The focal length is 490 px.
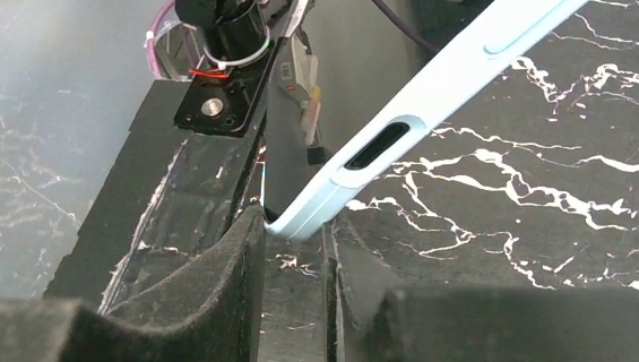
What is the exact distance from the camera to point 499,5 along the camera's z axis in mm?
71

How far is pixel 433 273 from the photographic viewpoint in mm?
339

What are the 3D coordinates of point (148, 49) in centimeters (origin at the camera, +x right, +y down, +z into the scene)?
(-17.9, -13.8, 50.8)

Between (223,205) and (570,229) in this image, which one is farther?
(223,205)

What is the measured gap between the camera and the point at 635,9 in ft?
1.442

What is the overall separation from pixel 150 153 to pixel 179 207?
66 mm

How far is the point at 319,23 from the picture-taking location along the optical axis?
0.138 m

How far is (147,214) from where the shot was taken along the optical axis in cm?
39.8

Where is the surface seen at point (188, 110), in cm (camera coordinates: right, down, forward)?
(-12.0, -6.5, 44.5)

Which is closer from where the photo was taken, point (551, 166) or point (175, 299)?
point (175, 299)

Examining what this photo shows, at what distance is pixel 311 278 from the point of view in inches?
13.76

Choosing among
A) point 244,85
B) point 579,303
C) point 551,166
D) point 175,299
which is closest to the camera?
point 579,303

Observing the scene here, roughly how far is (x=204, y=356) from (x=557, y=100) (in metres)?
0.399

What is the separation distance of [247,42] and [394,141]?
1.216 ft

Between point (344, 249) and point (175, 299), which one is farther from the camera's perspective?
point (344, 249)

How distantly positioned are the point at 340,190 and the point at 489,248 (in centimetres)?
26.1

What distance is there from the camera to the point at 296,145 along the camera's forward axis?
12.7cm

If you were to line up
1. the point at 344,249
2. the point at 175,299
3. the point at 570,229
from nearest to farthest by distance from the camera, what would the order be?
the point at 175,299 → the point at 344,249 → the point at 570,229

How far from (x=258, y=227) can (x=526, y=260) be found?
0.259 meters

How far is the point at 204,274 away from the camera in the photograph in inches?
3.61

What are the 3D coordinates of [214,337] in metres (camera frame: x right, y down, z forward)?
(-0.017, 0.025, 0.081)

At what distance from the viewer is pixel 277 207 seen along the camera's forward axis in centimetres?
12.8

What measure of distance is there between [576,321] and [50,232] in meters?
0.440
